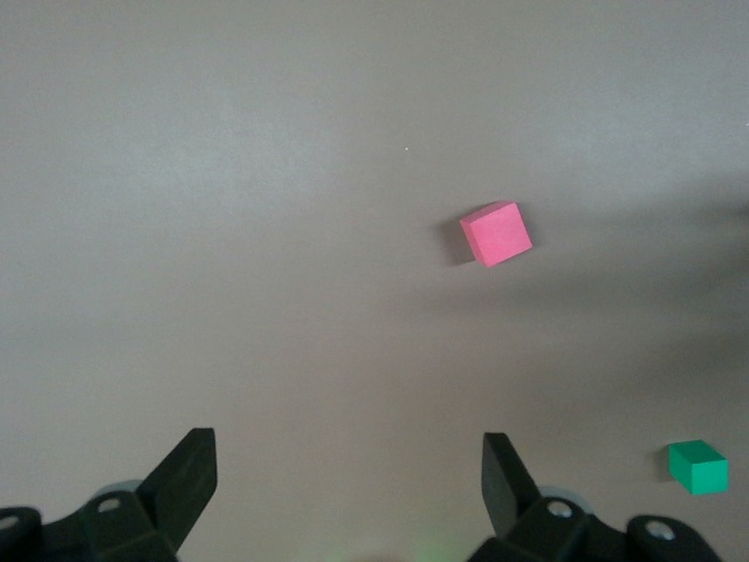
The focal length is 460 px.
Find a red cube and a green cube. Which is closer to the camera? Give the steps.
Red cube: at (494, 232), depth ≈ 53.7 cm
Green cube: at (699, 467), depth ≈ 61.6 cm
Compare the depths: 53.7 < 61.6
Answer: red cube
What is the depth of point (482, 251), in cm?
54.2
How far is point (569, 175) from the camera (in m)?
0.580
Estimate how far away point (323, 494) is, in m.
0.676
